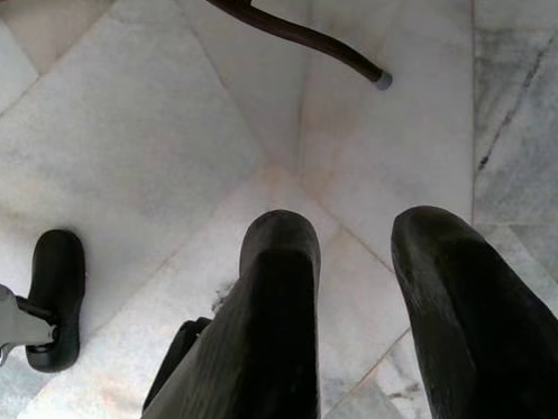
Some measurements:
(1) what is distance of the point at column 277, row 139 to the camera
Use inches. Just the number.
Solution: 26
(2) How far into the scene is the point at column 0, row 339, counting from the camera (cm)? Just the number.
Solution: 46
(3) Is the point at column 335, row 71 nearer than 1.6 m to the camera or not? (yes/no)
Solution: Yes
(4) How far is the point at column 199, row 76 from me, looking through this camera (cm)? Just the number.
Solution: 67
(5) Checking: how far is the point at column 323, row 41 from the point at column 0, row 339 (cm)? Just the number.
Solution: 50
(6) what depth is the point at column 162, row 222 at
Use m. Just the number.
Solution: 0.65
